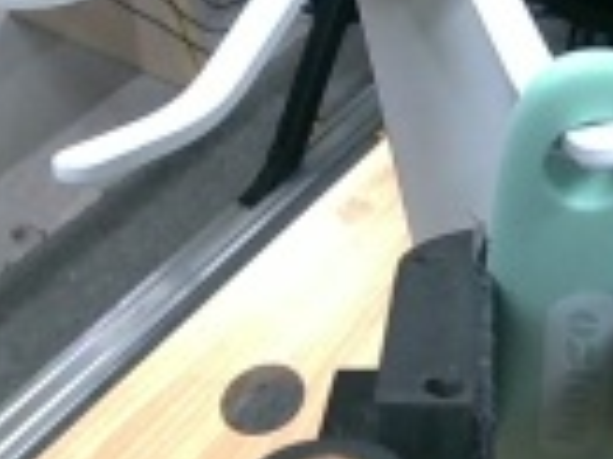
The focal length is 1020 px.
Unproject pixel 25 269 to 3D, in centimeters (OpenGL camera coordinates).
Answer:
(-43.6, -6.5, -169.1)

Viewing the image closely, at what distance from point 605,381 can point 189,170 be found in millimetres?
1697

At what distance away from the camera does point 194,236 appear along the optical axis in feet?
5.47

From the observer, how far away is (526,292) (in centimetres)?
9.6

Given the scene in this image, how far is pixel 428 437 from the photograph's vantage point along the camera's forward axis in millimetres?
75

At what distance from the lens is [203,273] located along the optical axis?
1601 millimetres

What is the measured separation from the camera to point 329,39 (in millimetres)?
1618

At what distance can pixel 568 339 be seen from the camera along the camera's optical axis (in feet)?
0.33

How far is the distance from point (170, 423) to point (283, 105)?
129.2cm

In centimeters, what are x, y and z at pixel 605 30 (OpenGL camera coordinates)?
(50.3, 33.4, -165.3)

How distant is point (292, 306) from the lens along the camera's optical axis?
65.6 cm

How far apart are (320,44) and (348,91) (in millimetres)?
277

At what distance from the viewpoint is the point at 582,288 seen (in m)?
0.09

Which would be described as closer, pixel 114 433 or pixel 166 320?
pixel 114 433

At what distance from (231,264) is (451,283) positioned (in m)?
1.52

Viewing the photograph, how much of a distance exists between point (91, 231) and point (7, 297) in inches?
6.55

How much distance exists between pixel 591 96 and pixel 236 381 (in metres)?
0.55

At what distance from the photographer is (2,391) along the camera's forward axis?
1.51 meters

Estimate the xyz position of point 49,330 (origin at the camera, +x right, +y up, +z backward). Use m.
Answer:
(-0.376, -0.152, -1.586)
